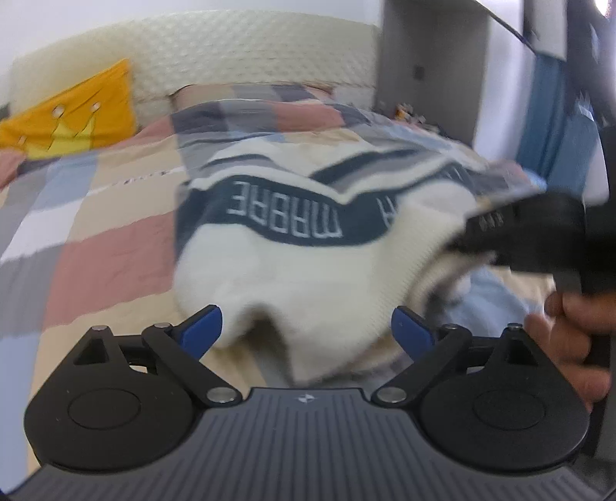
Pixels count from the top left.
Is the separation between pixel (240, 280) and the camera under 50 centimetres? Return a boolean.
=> true
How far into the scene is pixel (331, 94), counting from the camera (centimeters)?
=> 122.1 centimetres
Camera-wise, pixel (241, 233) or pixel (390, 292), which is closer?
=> pixel (390, 292)
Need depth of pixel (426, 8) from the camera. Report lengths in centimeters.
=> 112.4 centimetres
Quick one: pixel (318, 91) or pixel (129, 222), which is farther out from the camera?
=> pixel (318, 91)
